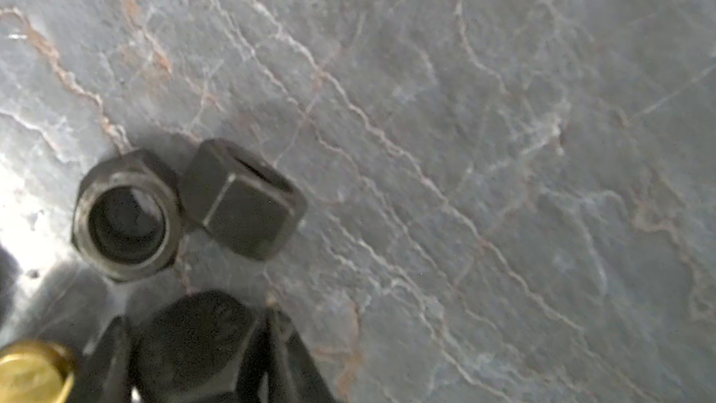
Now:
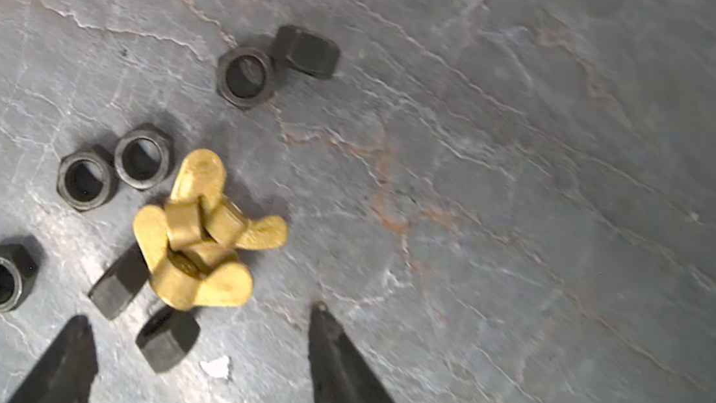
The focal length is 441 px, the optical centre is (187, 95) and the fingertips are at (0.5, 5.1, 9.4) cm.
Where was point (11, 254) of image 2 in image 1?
out of view
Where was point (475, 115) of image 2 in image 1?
[507, 320]
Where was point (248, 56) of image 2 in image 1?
[132, 189]
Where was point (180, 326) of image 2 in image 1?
out of view
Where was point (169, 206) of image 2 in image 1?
out of view
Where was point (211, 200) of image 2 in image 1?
out of view
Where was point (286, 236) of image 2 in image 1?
out of view
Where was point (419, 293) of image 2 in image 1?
out of view
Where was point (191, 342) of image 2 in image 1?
out of view
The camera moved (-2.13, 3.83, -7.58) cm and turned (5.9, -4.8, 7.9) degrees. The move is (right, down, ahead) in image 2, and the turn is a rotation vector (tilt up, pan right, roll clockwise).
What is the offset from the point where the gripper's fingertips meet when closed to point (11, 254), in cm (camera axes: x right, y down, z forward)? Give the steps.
In image 1: out of view, so can't triangulate
Depth ~ 16.6 cm
Right of the camera ~ -6.7 cm
Down from the camera ~ 5.6 cm
From the fingertips = (right, down, depth) - fingertips = (-6.7, 5.6, 16.6) - (0.5, 5.1, 9.4) = (-7.2, 0.5, 7.2) cm
Between the fingers? no
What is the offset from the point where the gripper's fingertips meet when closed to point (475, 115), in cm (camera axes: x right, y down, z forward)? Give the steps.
In image 1: (507, 320)
Lens distortion: small
Without the rotation = (507, 320) rotated by (-5.9, 4.8, -7.9) degrees = (625, 344)
Disparity in y = 344 - 115 = 229 px
Pixels from centre = 344 - 95 = 249 px
Depth = (focal length * move down - pixels from centre * move ahead) / disparity = (441 * 3.83 - 249 * (-7.58)) / 229 = (1689.03 - (-1887.42)) / 229 = 3576.45 / 229 = 15.6 cm
Right of the camera = (x - centre x) * depth / focal length = (475 - 187) * 15.6 / 441 = 10.2 cm
Down from the camera = (y - centre y) * depth / focal length = (115 - 95) * 15.6 / 441 = 0.7 cm
From the fingertips = (right, down, depth) - fingertips = (10.2, 0.7, 15.6) - (0.5, 5.1, 9.4) = (9.7, -4.4, 6.2) cm
Between the fingers? no
